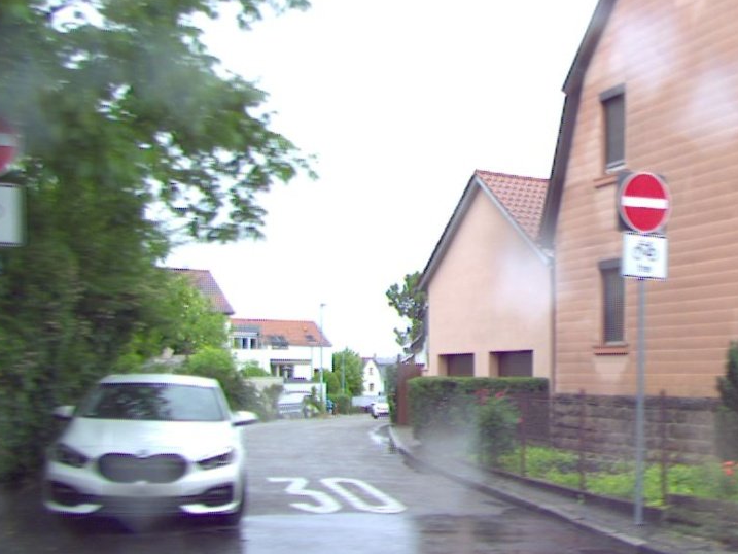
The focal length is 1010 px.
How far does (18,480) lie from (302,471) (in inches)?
157

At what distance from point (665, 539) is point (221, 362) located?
27.7 m

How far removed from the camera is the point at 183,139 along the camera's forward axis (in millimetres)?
9755

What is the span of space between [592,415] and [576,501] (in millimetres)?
6224

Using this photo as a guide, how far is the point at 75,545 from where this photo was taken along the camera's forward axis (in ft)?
30.9

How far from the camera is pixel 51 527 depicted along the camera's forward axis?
944cm

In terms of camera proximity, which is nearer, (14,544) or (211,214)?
(14,544)

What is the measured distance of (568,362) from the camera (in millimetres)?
18000

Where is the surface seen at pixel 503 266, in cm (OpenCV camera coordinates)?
(334, -26, 2497)

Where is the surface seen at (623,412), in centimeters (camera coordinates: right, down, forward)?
(420, 212, 1626)

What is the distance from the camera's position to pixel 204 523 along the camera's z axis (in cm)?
992

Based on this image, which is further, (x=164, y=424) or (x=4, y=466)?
(x=4, y=466)

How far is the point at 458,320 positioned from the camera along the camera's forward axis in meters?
27.3

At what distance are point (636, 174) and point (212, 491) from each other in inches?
205

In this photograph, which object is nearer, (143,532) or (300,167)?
(143,532)

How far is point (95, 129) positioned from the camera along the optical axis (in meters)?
8.68

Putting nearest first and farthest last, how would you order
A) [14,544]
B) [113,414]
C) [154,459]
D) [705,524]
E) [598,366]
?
[14,544]
[705,524]
[154,459]
[113,414]
[598,366]

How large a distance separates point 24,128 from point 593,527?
618 centimetres

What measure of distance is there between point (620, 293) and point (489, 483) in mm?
4889

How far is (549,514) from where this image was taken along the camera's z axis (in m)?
10.7

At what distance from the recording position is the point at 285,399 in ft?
174

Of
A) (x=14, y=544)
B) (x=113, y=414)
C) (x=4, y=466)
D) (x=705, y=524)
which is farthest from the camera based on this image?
(x=4, y=466)

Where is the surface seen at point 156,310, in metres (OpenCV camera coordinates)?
(-2.74, 0.46, 14.28)
